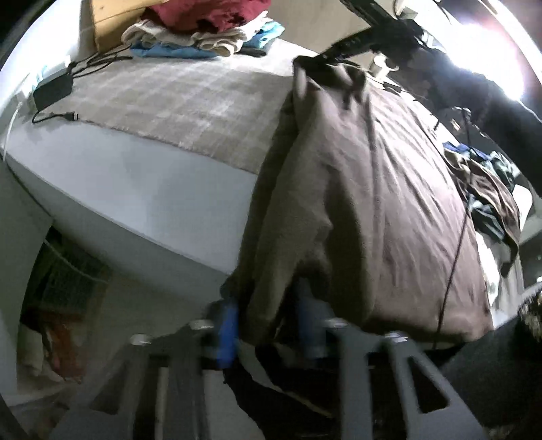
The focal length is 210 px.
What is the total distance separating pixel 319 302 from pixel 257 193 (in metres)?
0.10

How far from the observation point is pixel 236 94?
225 mm

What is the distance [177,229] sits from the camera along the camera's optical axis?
13.6 cm

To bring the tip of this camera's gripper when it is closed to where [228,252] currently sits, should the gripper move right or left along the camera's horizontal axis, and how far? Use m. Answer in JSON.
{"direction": "left", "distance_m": 0.028}

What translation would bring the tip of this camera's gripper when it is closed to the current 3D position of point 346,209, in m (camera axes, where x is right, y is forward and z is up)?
(0.053, 0.006, 0.048)

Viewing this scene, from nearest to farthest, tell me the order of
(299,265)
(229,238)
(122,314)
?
(299,265) < (229,238) < (122,314)

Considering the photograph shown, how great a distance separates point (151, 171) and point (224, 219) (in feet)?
0.25

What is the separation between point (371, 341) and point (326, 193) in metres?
0.10

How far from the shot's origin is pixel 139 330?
709 millimetres

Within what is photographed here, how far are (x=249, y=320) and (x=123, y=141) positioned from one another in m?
0.19

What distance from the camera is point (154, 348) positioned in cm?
5.9

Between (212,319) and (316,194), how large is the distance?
0.10 m

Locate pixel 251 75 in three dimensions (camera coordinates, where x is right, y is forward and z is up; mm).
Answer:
(-28, 263, 241)

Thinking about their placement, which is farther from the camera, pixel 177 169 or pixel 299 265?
pixel 177 169

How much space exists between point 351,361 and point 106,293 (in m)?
1.07

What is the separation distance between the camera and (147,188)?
14.0 centimetres

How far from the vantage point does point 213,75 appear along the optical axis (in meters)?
0.23

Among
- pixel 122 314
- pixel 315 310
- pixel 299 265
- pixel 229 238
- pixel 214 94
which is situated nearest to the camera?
pixel 315 310

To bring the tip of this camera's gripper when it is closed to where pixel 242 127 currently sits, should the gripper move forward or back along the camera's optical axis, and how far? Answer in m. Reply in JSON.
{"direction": "forward", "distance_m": 0.069}

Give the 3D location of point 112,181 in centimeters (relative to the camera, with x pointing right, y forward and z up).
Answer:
(-12.9, 13.2, 3.8)

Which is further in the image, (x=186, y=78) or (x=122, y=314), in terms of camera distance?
(x=122, y=314)

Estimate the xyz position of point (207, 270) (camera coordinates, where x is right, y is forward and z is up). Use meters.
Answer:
(-0.043, 0.138, -0.029)

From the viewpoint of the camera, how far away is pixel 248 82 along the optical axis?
24.9 cm

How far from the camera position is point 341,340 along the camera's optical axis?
6.4 centimetres

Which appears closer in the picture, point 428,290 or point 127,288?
point 428,290

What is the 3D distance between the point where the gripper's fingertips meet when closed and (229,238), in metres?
0.04

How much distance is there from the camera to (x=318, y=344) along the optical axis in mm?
67
